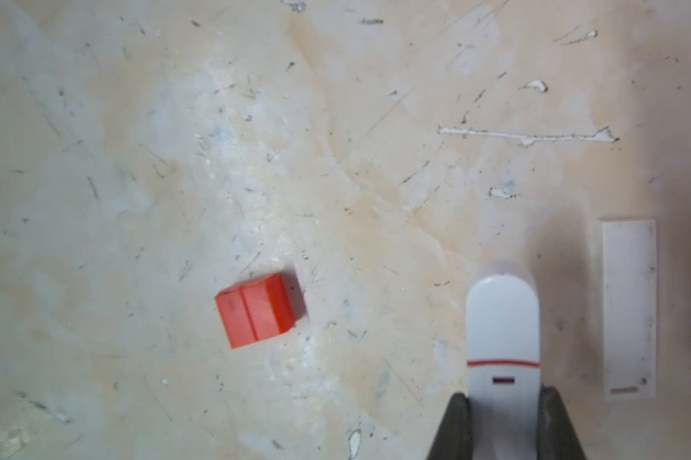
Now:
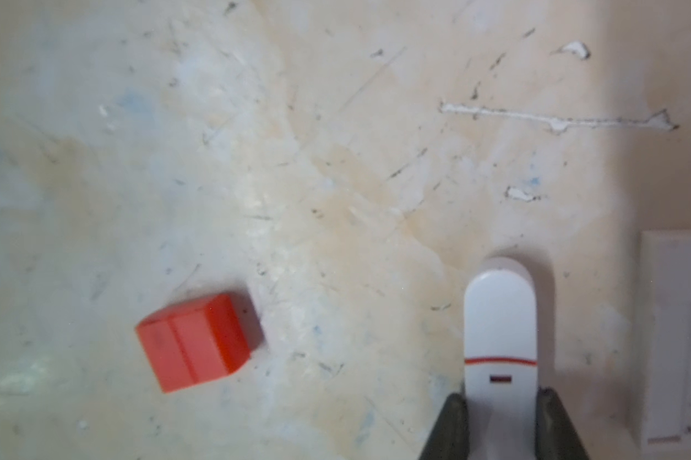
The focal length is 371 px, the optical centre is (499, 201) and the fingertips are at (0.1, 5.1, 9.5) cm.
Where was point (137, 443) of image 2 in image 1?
[205, 397]
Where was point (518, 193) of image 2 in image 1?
[498, 193]
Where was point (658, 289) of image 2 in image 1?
[608, 264]
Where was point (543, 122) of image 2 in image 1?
[515, 139]
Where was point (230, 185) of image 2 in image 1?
[285, 191]
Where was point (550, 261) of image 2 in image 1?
[525, 245]
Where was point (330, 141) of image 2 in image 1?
[358, 157]
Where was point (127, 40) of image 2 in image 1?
[219, 90]
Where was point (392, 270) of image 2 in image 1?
[404, 254]
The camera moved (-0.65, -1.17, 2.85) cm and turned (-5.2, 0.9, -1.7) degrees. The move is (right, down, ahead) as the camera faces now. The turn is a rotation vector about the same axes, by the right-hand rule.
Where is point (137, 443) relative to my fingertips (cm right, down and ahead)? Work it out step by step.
In image 1: (205, 397)
Lens distortion: small
Without the rotation = (205, 397) rotated by (5.2, -0.9, 1.7) degrees = (203, 349)
Disparity in y = 349 - 443 = -94 px
Pixels from centre = 349 - 201 = 148 px
Depth = (focal length * move down - pixels from centre * move ahead) / disparity = (371 * (-1.17) - 148 * 2.85) / (-94) = (-434.07 - 421.8) / (-94) = -855.87 / (-94) = 9.1 cm
Right of the camera ≈ -8.9 cm
Down from the camera ≈ 5.6 cm
From the fingertips = (right, down, depth) - fingertips = (-8.9, 5.6, 9.1) - (0.1, 5.1, 9.5) = (-9.0, 0.5, -0.4) cm
Would closing now pinch that exact spot? no
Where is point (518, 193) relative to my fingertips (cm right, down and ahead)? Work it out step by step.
In image 1: (498, 193)
Lens distortion: small
Without the rotation = (498, 193) rotated by (5.2, -0.9, 1.7) degrees = (493, 159)
Disparity in y = 159 - 193 = -34 px
Pixels from centre = 159 - 201 = -42 px
Depth = (focal length * move down - pixels from centre * move ahead) / disparity = (371 * (-1.17) - (-42) * 2.85) / (-34) = (-434.07 - (-119.7)) / (-34) = -314.37 / (-34) = 9.2 cm
Right of the camera = (x - centre x) * depth / focal length = (518 - 499) * 9.2 / 371 = 0.5 cm
Down from the camera = (y - centre y) * depth / focal length = (193 - 201) * 9.2 / 371 = -0.2 cm
From the fingertips = (right, down, depth) - fingertips = (0.5, -0.2, 9.2) - (0.1, 5.1, 9.5) = (0.4, -5.3, -0.3) cm
Would closing now pinch that exact spot? no
